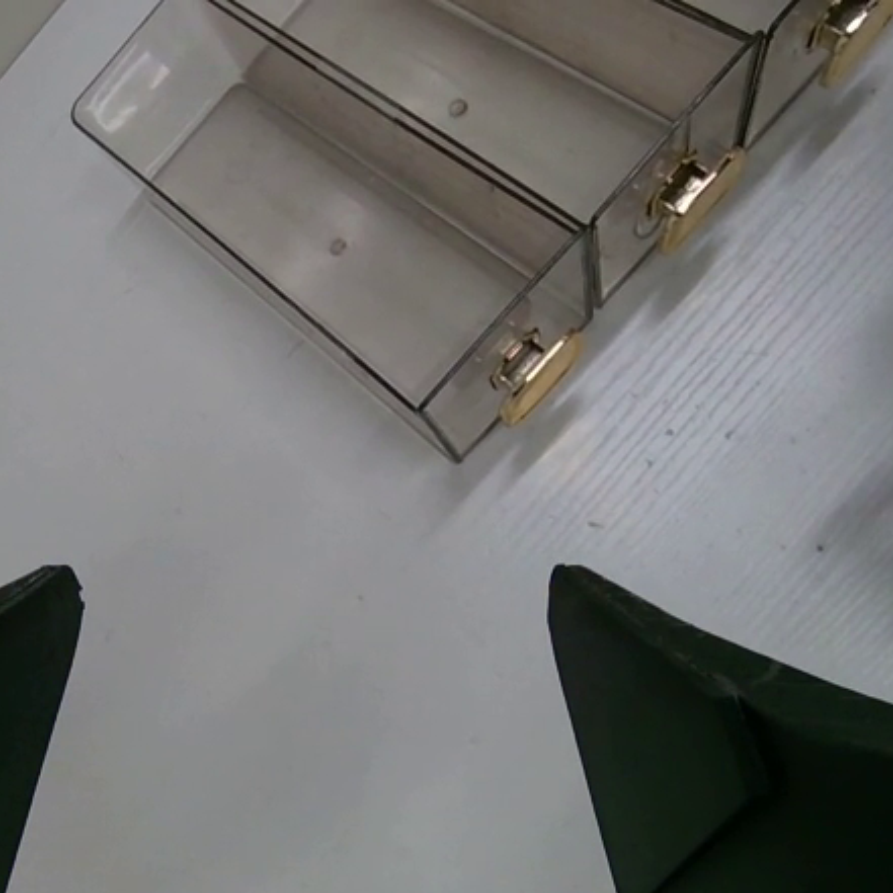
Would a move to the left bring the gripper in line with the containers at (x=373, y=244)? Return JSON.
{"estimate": false}

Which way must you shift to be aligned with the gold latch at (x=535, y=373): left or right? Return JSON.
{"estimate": "right"}

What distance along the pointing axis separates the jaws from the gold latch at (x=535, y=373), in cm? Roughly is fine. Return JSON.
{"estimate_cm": 12}

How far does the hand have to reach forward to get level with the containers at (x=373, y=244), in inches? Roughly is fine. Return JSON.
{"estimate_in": 9}

